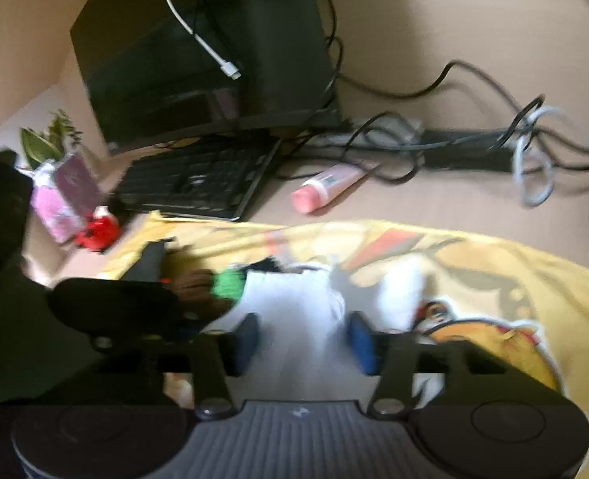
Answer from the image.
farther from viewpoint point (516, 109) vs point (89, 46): point (89, 46)
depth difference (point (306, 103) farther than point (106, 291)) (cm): 14
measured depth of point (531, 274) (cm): 17
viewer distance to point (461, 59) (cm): 28
